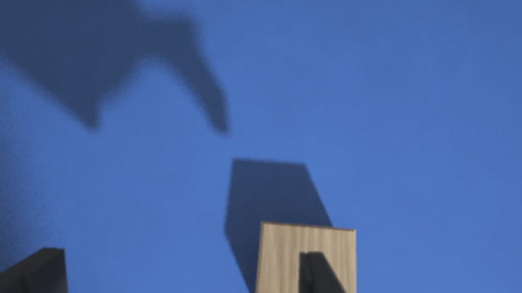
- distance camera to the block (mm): 150
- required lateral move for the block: right
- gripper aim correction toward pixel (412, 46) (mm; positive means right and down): +132, -93
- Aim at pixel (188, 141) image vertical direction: up
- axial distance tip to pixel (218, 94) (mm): 139
